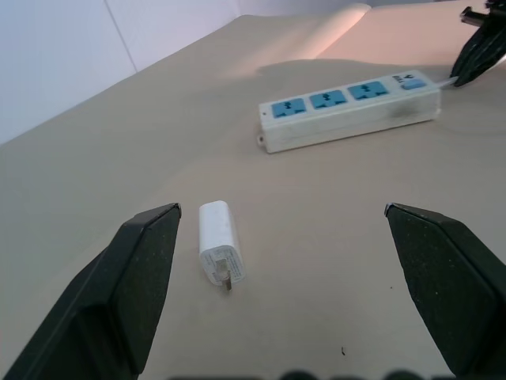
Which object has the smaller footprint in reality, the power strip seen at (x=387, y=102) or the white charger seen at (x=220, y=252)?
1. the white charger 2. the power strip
1.
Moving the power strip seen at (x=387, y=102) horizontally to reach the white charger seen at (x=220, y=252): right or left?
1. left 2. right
1.
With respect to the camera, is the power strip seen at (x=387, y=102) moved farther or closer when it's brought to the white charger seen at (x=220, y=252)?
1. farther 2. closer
2.
